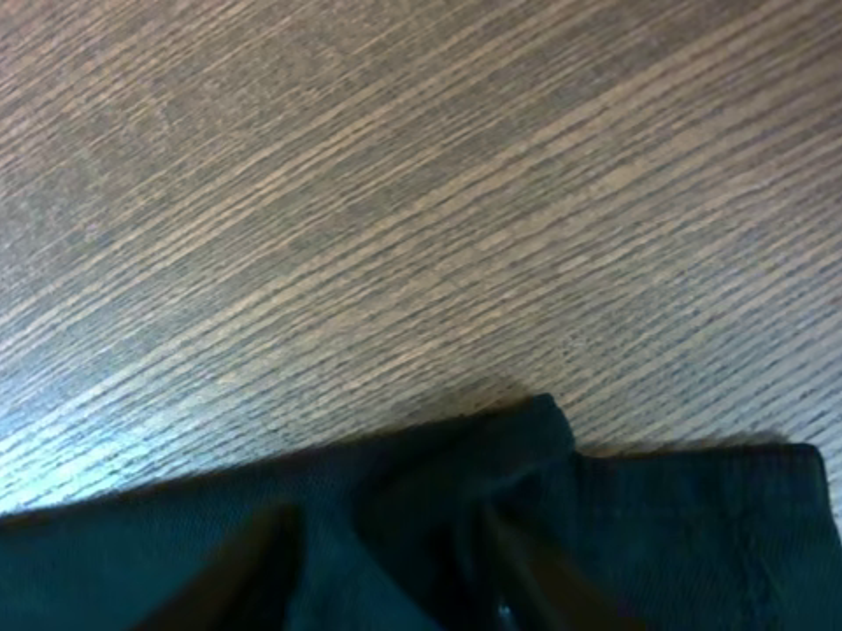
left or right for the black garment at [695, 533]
right

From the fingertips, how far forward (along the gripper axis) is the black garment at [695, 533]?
about 0.8 cm

